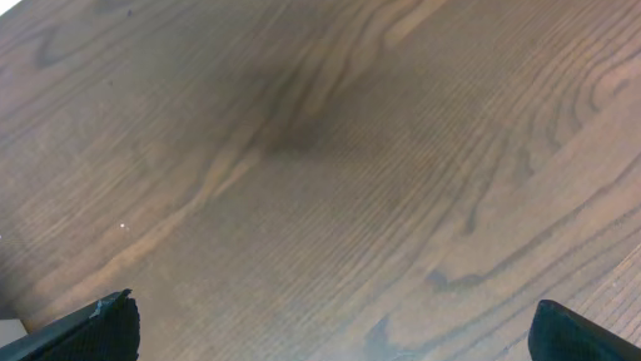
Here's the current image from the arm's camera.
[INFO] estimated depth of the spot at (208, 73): 422 mm.
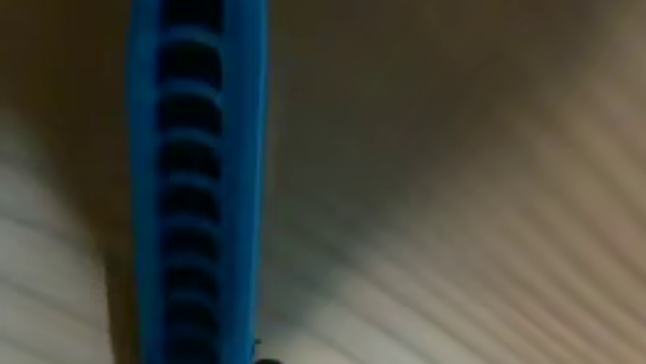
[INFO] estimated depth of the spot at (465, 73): 88 mm.
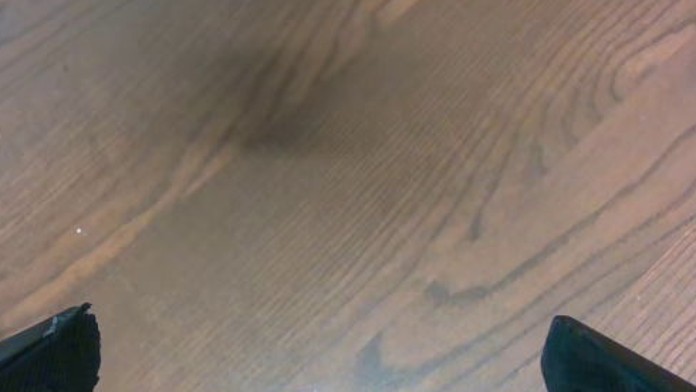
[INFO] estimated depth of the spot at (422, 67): 394 mm.
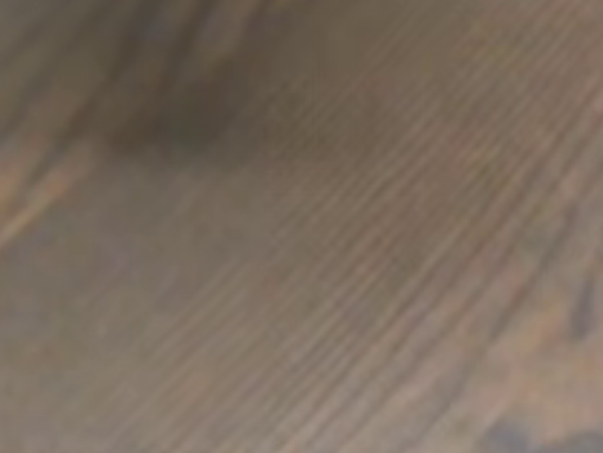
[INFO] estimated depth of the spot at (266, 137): 381 mm.
